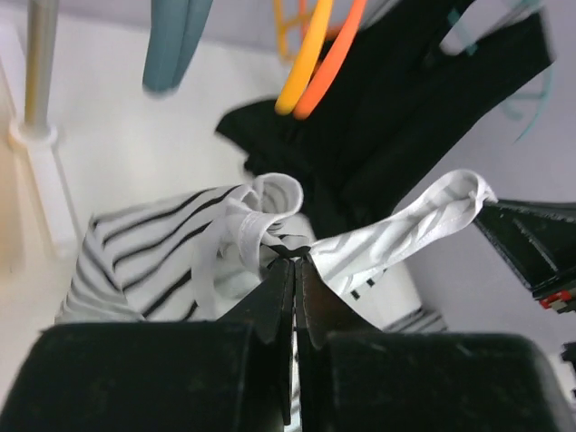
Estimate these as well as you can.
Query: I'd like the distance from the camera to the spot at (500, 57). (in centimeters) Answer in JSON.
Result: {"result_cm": 50.6}
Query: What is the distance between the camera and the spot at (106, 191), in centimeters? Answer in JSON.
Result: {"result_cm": 53.8}
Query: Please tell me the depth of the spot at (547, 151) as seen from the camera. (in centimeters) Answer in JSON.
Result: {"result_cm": 63.2}
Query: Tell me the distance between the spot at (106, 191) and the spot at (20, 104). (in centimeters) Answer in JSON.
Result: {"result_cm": 16.1}
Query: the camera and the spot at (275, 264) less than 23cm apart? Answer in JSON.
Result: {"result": true}
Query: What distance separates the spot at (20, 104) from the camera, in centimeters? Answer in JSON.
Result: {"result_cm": 49.5}
